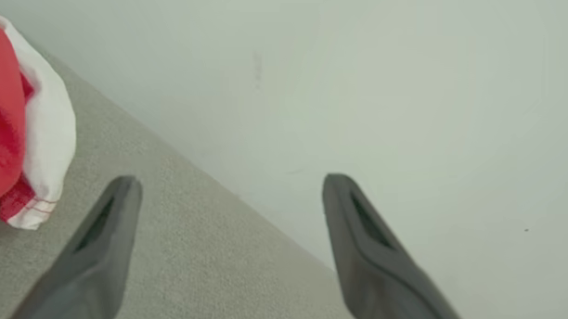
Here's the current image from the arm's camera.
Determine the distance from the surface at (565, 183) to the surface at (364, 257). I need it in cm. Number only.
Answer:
82.5
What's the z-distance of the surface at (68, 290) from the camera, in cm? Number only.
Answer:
7.0
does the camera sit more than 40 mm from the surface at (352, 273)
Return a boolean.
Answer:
true
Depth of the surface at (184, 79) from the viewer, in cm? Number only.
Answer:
59.1
